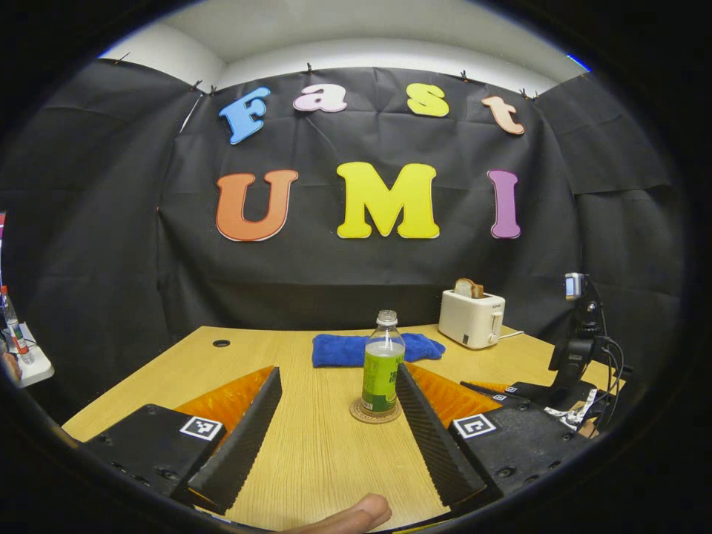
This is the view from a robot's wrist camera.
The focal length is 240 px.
is the camera less than 60 cm away from the surface at <419, 322> Answer: no
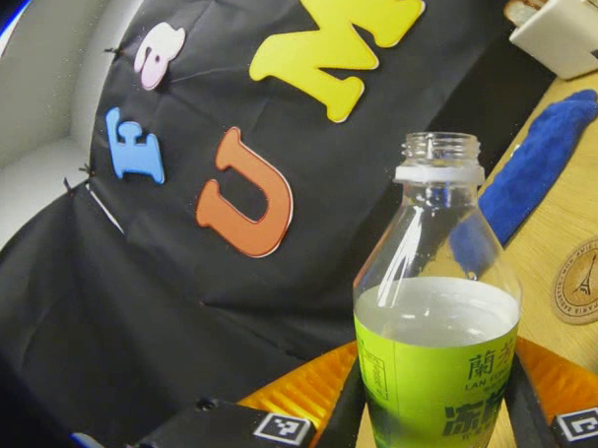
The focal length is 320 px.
is the camera less than 100 cm away from the surface at <280, 259> Answer: yes
